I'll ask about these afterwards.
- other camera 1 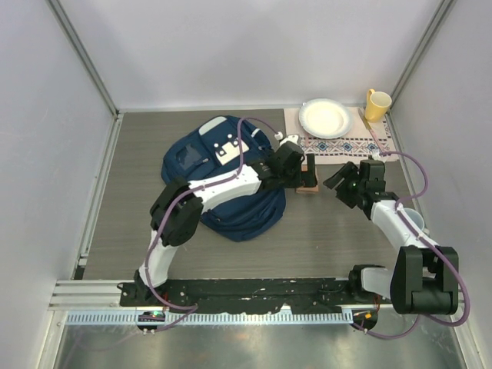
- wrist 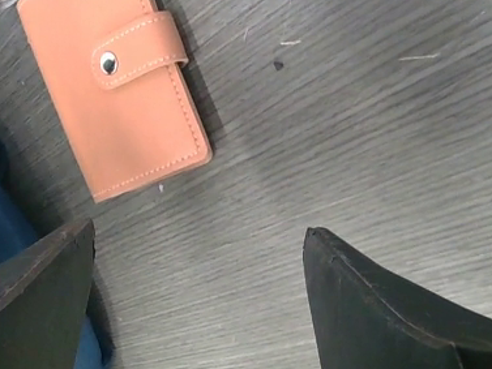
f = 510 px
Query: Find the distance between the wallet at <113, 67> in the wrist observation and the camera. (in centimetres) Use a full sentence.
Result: By my estimate, the wallet at <113, 67> in the wrist observation is 20.9 cm from the camera.
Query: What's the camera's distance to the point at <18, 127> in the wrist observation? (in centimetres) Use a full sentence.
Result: In camera coordinates, the point at <18, 127> in the wrist observation has a depth of 28.8 cm.
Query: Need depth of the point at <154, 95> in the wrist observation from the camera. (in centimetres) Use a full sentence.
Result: By my estimate, the point at <154, 95> in the wrist observation is 21.0 cm from the camera.
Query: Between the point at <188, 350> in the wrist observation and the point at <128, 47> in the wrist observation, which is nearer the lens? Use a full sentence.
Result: The point at <128, 47> in the wrist observation and the point at <188, 350> in the wrist observation differ in depth, and the closer of them is the point at <128, 47> in the wrist observation.
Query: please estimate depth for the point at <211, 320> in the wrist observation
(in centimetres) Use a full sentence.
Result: Relative to the camera, the point at <211, 320> in the wrist observation sits at a depth of 25.2 cm.
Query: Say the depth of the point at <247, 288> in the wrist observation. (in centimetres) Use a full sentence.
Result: The z-distance from the camera to the point at <247, 288> in the wrist observation is 23.6 cm.
